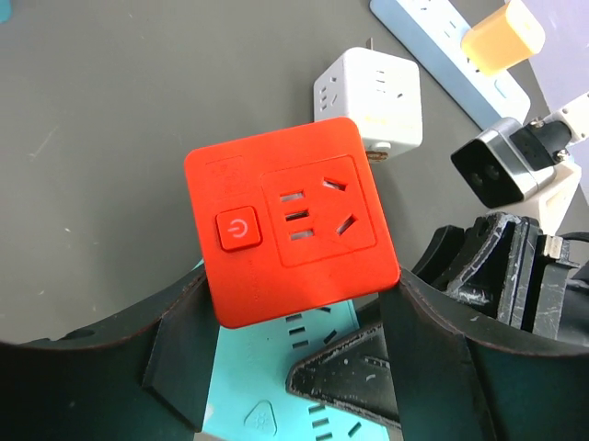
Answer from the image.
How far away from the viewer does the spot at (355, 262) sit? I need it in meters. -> 0.113
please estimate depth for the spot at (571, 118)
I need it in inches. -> 6.9
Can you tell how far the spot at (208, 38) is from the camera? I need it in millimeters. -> 239
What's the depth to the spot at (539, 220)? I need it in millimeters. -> 181
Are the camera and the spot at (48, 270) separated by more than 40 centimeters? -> nope
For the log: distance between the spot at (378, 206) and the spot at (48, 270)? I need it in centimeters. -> 17.7
